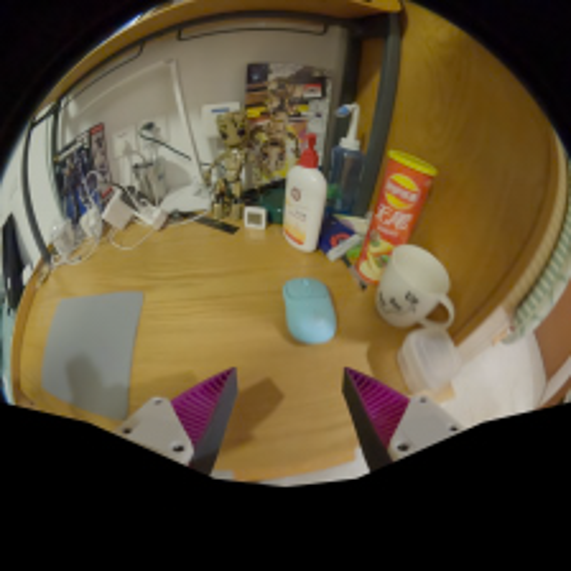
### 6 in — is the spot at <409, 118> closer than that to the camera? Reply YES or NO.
NO.

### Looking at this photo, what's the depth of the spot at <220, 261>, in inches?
14.6 in.

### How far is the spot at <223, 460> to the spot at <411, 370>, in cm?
24.3 cm.

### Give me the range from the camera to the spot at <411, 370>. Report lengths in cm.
22.8 cm.

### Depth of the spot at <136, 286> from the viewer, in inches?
12.6 in.

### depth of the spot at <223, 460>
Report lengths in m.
0.174 m.

